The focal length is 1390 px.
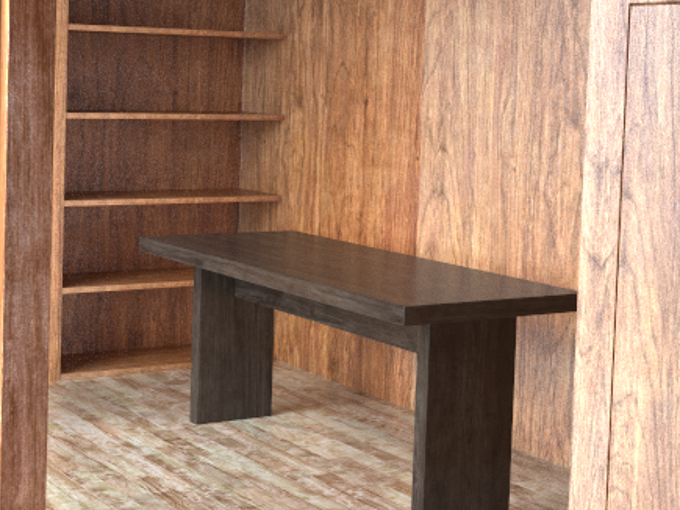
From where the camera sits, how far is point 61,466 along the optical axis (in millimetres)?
4719

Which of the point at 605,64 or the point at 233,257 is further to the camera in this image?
the point at 233,257

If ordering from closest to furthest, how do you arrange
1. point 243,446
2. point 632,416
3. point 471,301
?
point 632,416 < point 471,301 < point 243,446

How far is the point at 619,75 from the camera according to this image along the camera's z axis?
3.60 meters

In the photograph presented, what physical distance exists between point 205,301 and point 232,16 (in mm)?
1910

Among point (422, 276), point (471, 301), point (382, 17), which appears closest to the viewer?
point (471, 301)

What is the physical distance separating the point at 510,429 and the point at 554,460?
0.78 meters

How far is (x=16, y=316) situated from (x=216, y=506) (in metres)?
1.81

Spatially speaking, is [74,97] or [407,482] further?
[74,97]

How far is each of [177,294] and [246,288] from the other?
1.46 m

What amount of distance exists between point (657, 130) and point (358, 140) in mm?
2580

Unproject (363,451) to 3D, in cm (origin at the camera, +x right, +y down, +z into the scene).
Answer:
(8, 71, 511)

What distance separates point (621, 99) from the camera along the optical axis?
142 inches

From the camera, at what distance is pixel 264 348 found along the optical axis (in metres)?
5.49

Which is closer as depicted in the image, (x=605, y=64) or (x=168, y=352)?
(x=605, y=64)

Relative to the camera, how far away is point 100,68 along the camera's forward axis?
632cm

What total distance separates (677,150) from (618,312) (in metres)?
0.46

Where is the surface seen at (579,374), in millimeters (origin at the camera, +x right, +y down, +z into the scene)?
(631, 314, 3779)

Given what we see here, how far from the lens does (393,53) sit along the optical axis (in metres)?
5.75

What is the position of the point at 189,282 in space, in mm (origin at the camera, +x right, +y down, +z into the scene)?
(-682, 124, 6286)

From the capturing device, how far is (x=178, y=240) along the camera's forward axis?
206 inches

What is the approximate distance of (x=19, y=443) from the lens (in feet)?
9.08

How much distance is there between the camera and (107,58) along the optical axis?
6325 millimetres
